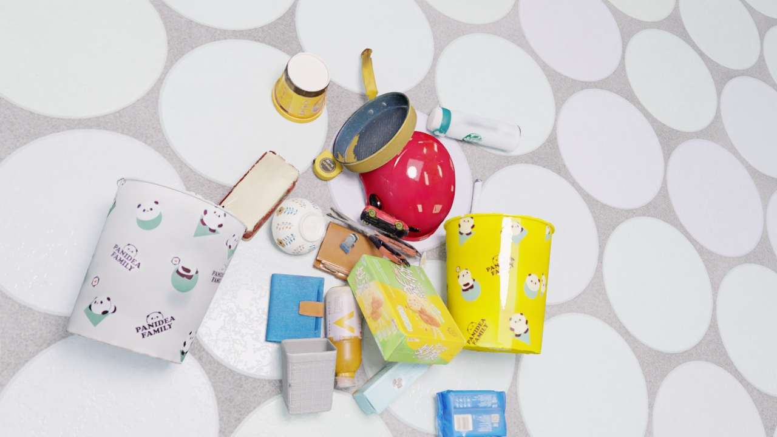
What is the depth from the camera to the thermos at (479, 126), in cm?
133.0
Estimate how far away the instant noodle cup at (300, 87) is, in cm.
118.4
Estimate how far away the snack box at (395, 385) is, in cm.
107.9
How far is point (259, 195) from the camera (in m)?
1.055
